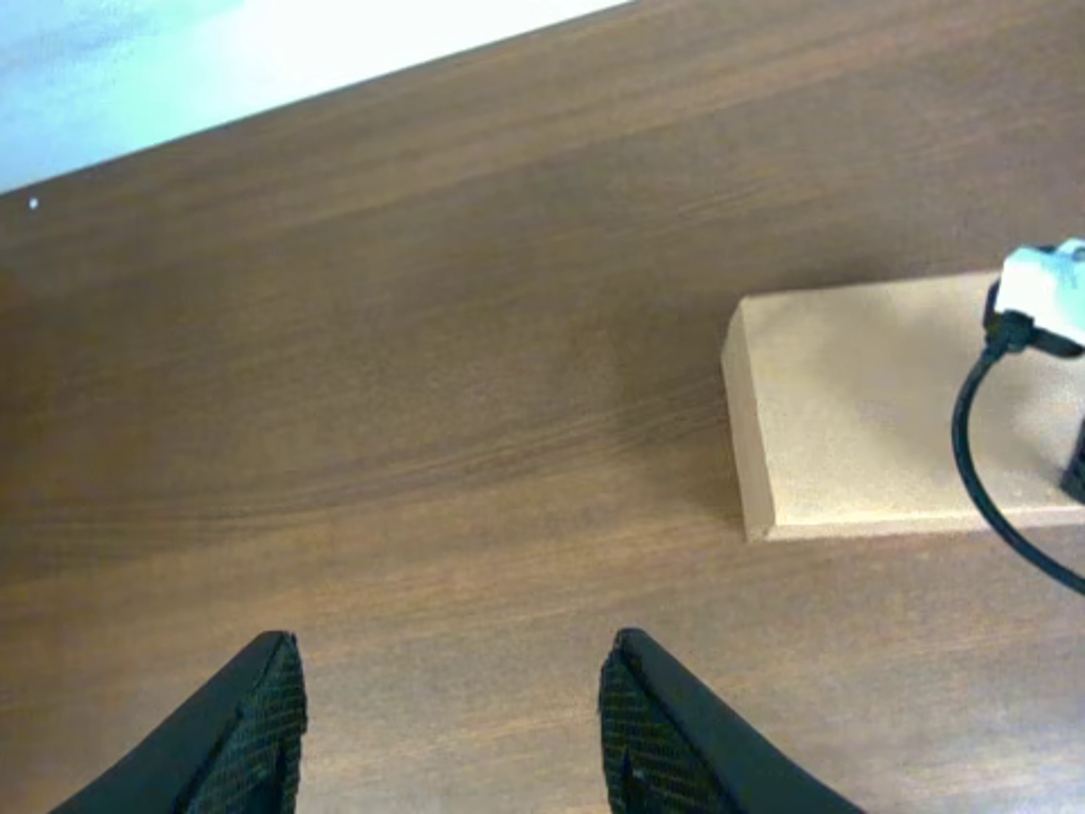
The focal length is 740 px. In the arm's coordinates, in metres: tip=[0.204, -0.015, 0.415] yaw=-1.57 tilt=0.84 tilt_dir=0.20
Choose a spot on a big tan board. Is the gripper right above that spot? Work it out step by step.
Big tan board: pixel (851, 358)
Spot straight below the gripper: (598, 686)
Error right in the image ≈ 0.153 m
Error up in the image ≈ 0.171 m
Image right, in the arm's axes = (cos(yaw), sin(yaw)) = (cos(-1.57), sin(-1.57)) = (0.001, -1.000)
Image up, in the arm's axes = (-sin(yaw), cos(yaw)) = (1.000, 0.001)
Move = error right × image right + error up × image up = 0.153 × (0.001, -1.000) + 0.171 × (1.000, 0.001) = (0.171, -0.153) m
New position = tip + move = (0.204, -0.015) + (0.171, -0.153) = (0.375, -0.168) m
Length of the move = √(0.171² + (-0.153)²) = 0.229 m
Lined up (within 0.02 m)? 0.229 ≥ 0.02, so no
